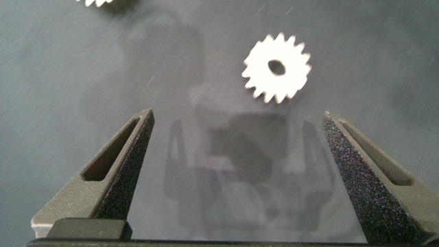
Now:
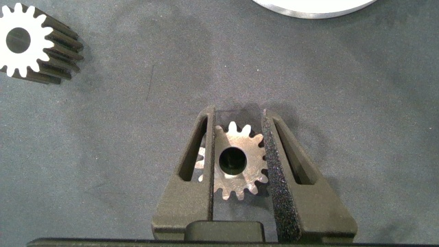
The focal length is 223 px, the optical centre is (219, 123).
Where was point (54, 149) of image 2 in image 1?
[111, 75]
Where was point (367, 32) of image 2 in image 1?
out of view
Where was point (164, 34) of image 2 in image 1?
out of view
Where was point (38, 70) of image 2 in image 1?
[111, 0]
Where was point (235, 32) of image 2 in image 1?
out of view
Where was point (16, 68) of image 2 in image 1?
[95, 0]
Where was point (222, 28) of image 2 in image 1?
out of view
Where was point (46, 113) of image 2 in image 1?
[107, 45]
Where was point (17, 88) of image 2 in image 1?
[85, 24]
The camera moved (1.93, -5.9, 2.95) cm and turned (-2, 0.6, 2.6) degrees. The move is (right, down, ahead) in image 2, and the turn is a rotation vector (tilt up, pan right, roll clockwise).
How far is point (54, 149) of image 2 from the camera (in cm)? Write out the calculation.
Same point in image 1: (111, 75)
Lens distortion: small
Without the rotation = (111, 75) rotated by (2, -0.6, -2.6) degrees = (105, 72)
Disparity in y = 72 - 149 = -77 px
Pixels from centre = 72 - 123 = -51 px
Depth = (focal length * move down - pixels from centre * move ahead) / disparity = (223 * (-5.9) - (-51) * 2.95) / (-77) = (-1315.7 - (-150.45)) / (-77) = -1165.25 / (-77) = 15.1 cm
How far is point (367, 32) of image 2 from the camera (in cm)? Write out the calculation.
Same point in image 1: out of view, so can't triangulate
Depth by eye: about 13.6 cm
